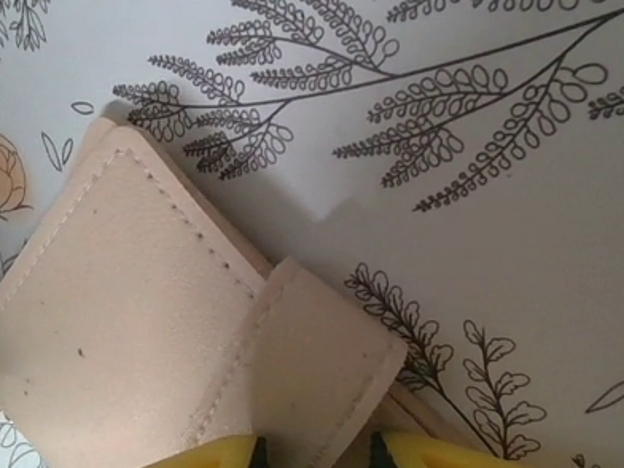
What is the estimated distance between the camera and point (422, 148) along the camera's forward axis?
0.082 meters

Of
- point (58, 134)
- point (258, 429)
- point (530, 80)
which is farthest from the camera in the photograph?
point (58, 134)

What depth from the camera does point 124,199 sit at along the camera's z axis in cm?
9.5

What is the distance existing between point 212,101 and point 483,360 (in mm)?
56

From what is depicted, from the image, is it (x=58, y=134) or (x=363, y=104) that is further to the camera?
(x=58, y=134)

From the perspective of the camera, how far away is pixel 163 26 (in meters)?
0.096

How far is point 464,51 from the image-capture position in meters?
0.075

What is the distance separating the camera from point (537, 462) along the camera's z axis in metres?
0.090

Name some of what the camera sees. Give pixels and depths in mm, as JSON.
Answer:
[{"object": "card holder", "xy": [120, 319], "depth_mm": 101}, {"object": "floral tabletop", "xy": [518, 0], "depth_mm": 71}]

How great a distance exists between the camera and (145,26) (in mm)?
97

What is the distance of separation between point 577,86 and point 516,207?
0.054 feet

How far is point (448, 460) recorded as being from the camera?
0.261 ft

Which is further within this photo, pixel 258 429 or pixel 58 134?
pixel 58 134

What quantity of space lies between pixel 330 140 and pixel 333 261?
0.73 inches

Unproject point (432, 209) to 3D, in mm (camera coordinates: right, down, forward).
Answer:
(16, -3, 84)

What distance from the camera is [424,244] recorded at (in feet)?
0.284

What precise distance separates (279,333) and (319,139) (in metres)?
0.028

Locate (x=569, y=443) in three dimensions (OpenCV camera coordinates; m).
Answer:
(0.036, 0.029, 0.086)
